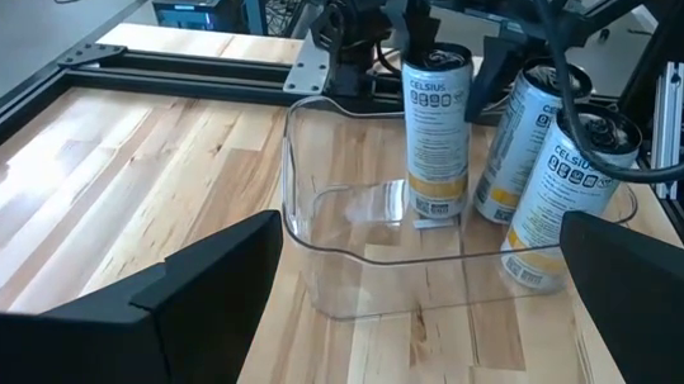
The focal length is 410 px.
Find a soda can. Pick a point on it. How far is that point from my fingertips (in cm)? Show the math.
Where the fingertips would meet: pixel (427, 231), depth ≈ 11.0 cm
Soda can: pixel (439, 69), depth ≈ 29.8 cm
Forward = object depth − fingertip depth = 29.8 − 11.0 = 18.8 cm
Right of the fingertips ≈ 2.6 cm
Down from the fingertips ≈ -8.5 cm
Straight-line distance = √(forward² + right² + down²) = √(18.8² + 2.6² + (-8.5)²) = 20.8 cm
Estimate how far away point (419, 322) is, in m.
0.32
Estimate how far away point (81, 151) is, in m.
0.44
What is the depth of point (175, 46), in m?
0.60
